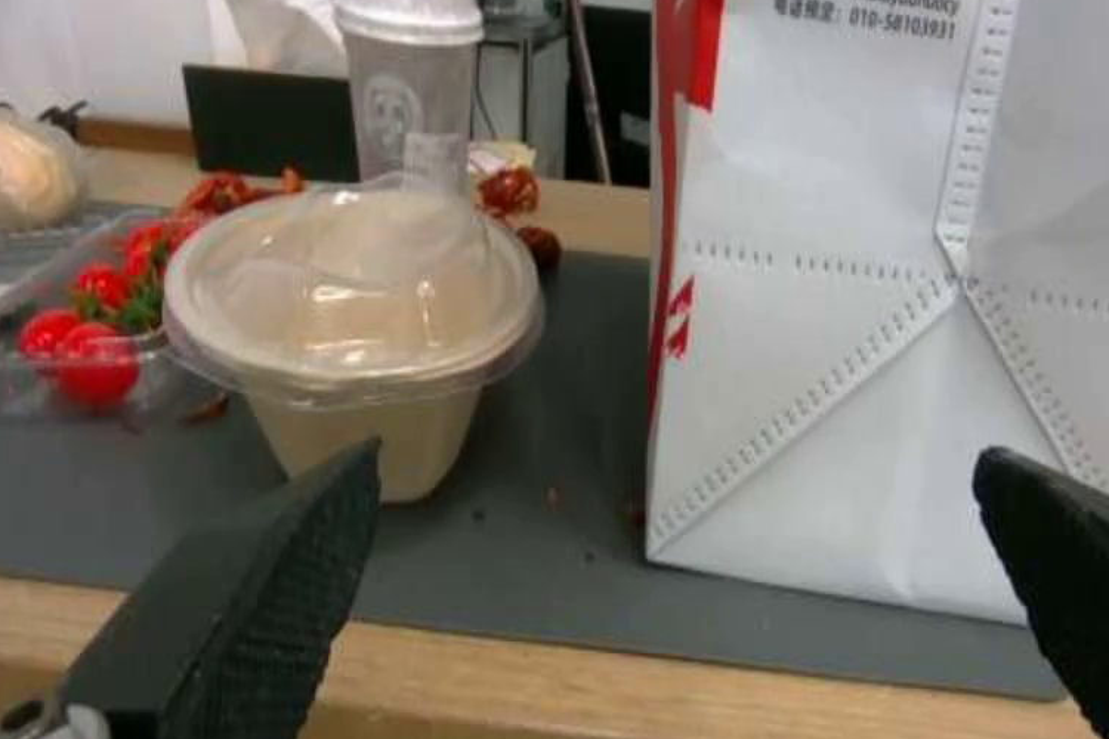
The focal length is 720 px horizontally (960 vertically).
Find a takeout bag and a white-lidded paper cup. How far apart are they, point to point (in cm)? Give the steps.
Takeout bag: pixel (969, 235), depth ≈ 23.7 cm
White-lidded paper cup: pixel (408, 67), depth ≈ 42.2 cm
Offset in the image plane ≈ 26.5 cm
Depth offset = 42.2 − 23.7 = 18.5 cm
Straight-line distance = √(offset in the image plane² + depth offset²) = √(26.5² + 18.5²) = 32.3 cm
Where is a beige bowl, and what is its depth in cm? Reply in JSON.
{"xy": [354, 325], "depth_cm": 27.8}
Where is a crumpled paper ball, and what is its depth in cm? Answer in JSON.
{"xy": [2, 167], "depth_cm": 53.1}
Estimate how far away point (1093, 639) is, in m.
0.094
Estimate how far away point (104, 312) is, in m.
0.387
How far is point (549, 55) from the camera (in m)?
2.259
